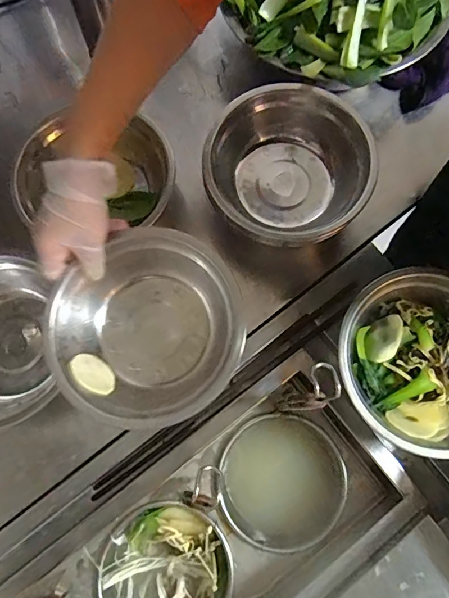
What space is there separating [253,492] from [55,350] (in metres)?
0.301

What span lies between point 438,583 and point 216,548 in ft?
0.799

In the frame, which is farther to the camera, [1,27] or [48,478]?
[1,27]

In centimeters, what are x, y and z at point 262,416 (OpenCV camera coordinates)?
(4.8, 14.8, 53.3)

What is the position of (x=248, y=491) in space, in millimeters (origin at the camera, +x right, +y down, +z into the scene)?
(30, 241, 528)

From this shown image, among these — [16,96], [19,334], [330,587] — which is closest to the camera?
[330,587]

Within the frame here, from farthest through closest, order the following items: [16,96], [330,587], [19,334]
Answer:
[16,96], [19,334], [330,587]

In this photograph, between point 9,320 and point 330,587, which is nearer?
point 330,587

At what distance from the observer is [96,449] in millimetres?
478

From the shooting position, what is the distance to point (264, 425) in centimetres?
55.9

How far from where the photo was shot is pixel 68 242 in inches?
15.10

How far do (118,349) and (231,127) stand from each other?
0.294 m

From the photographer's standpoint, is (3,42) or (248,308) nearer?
(248,308)

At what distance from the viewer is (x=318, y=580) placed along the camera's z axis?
0.455 m

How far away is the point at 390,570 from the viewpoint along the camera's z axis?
43.4 centimetres

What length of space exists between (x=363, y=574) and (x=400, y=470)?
0.116 meters

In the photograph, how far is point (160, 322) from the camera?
0.469 meters

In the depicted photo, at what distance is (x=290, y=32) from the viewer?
493 mm

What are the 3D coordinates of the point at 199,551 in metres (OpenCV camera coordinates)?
(-0.031, 0.314, 0.524)

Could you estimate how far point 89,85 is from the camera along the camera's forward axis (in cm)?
35.5

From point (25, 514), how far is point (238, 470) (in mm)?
249

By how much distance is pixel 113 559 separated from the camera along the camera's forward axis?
50.6 cm

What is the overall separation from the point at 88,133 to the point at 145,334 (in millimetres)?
213
